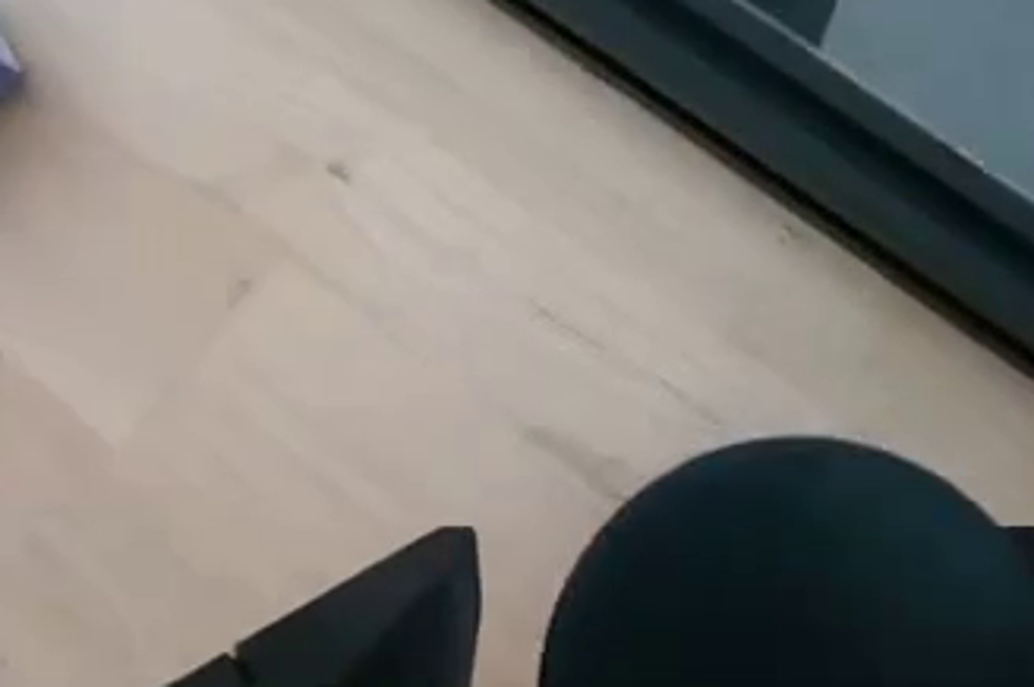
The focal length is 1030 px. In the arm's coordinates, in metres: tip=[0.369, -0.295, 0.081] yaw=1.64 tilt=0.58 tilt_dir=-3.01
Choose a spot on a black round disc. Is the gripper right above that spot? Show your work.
Black round disc: at (795, 682)
Where the gripper would land: (733, 574)
Error right in the image ≈ 0.003 m
Error up in the image ≈ -0.010 m
Image right, in the arm's axes = (cos(yaw), sin(yaw)) = (cos(1.64), sin(1.64)) = (-0.069, 0.998)
Image up, in the arm's axes = (-sin(yaw), cos(yaw)) = (-0.998, -0.069)
Move = error right * image right + error up * image up = 0.003 * (-0.069, 0.998) + (-0.010) * (-0.998, -0.069) = (0.010, 0.004) m
New position = tip + move = (0.369, -0.295) + (0.010, 0.004) = (0.379, -0.291) m
Distance to move = sqrt(0.010^2 + 0.004^2) = 0.011 m
Lined up (within 0.02 m)? 0.011 < 0.02, so yes
